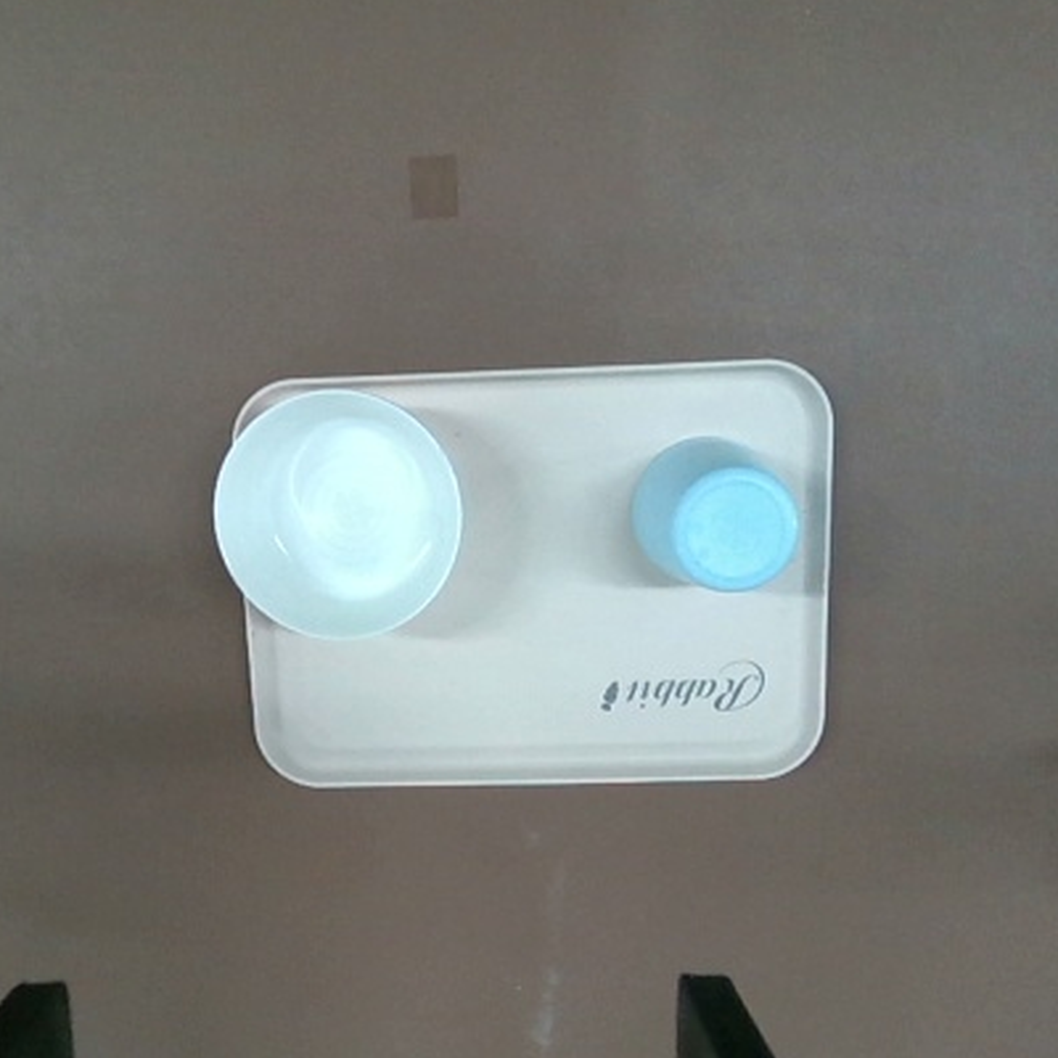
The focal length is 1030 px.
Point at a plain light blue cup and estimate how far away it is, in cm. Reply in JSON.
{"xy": [715, 519], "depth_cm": 43.4}
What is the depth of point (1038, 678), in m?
0.540
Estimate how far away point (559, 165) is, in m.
0.506
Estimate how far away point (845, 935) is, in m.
0.575
